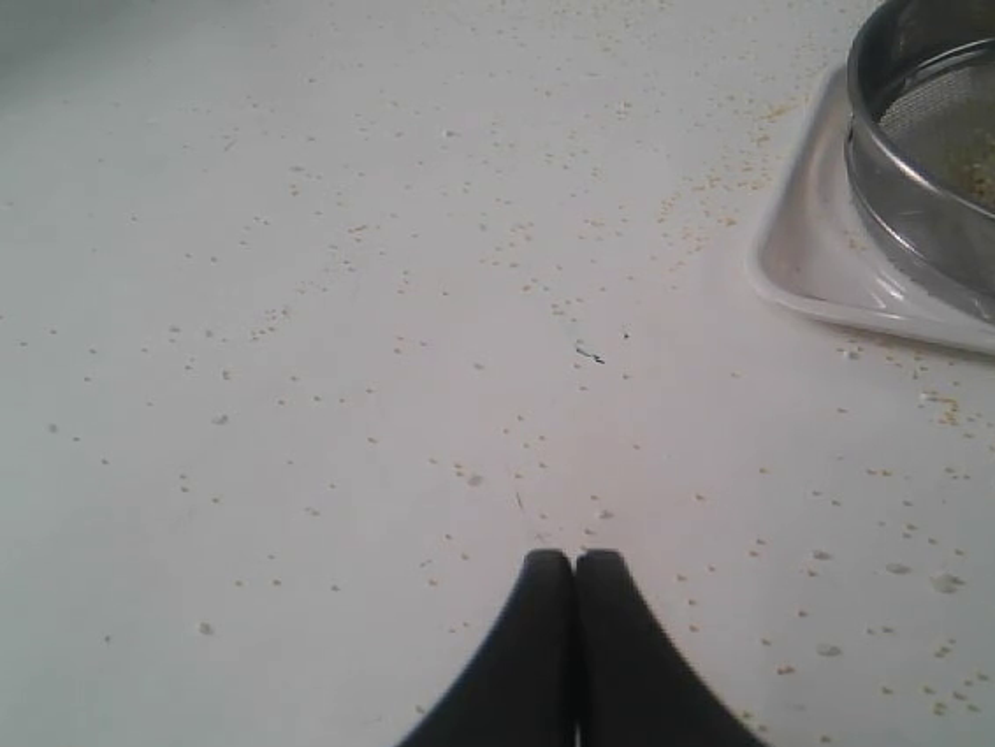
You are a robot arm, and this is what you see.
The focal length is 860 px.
planar TCP move to the sieve at (946, 74)	Right by 0.176 metres, up by 0.064 metres
the white tray at (818, 264) lateral offset relative to the gripper	Right by 0.101 metres
end effector to the sieve at (946, 74) axial	0.324 metres
